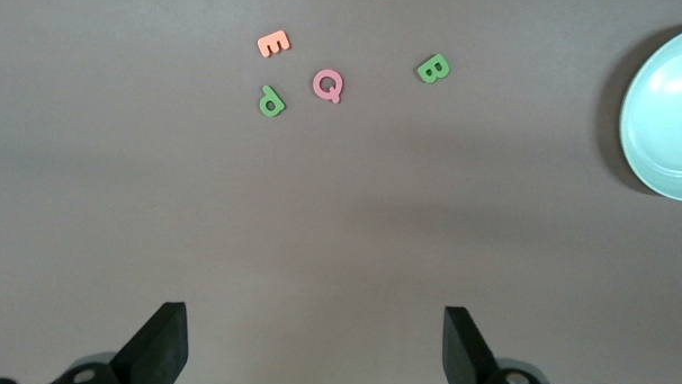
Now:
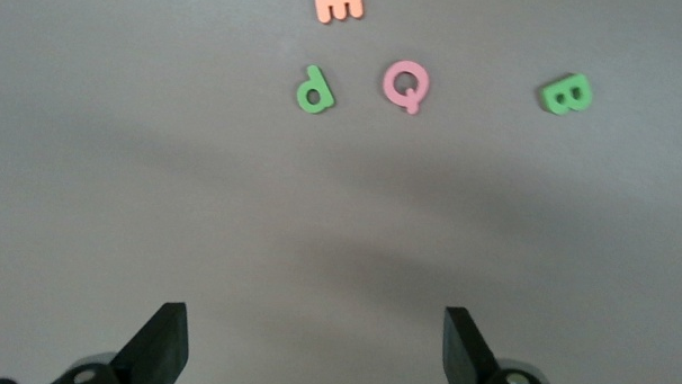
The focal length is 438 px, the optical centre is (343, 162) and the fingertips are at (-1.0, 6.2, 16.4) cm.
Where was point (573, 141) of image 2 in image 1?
[445, 97]
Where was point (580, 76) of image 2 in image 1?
[438, 55]
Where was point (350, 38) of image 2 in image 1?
[286, 63]
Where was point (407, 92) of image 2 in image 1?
[330, 90]
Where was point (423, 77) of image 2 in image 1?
[338, 77]
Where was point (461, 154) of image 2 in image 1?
[376, 122]
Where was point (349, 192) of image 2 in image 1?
[309, 163]
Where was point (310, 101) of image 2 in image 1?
[269, 108]
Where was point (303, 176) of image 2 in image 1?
[276, 159]
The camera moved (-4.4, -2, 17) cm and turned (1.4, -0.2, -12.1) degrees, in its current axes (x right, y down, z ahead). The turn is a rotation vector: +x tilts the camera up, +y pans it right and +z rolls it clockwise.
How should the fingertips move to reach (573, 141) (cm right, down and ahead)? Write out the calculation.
In image 1: (445, 97)
Lens distortion: small
Corrected for the turn = (445, 97) rotated by (-1.4, 0.2, 12.1) degrees = (457, 131)
Parallax in x = 457 - 573 = -116 px
Pixels from centre = 457 - 343 = 114 px
Depth = (focal length * move right - pixels from centre * move ahead) / parallax = (438 * (-4.4) - 114 * 17) / (-116) = (-1927.2 - 1938) / (-116) = -3865.2 / (-116) = 33.3 cm
Right of the camera ~ 17.6 cm
Down from the camera ~ -1.6 cm
From the fingertips = (right, down, depth) - fingertips = (17.6, -1.6, 33.3) - (-1.0, 6.2, 16.4) = (18.6, -7.8, 16.9) cm
Between the fingers? no
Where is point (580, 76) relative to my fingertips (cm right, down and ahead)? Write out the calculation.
In image 1: (438, 55)
Lens distortion: small
Corrected for the turn = (438, 55) rotated by (-1.4, 0.2, 12.1) degrees = (458, 88)
Parallax in x = 458 - 580 = -122 px
Pixels from centre = 458 - 343 = 115 px
Depth = (focal length * move right - pixels from centre * move ahead) / parallax = (438 * (-4.4) - 115 * 17) / (-122) = (-1927.2 - 1955) / (-122) = -3882.2 / (-122) = 31.8 cm
Right of the camera ~ 17.3 cm
Down from the camera ~ -6.4 cm
From the fingertips = (right, down, depth) - fingertips = (17.3, -6.4, 31.8) - (-1.0, 6.2, 16.4) = (18.3, -12.6, 15.4) cm
Between the fingers? no
